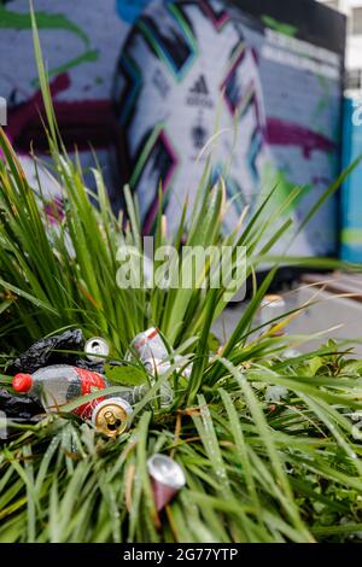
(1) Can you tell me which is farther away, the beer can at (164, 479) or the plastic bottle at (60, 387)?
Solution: plastic bottle
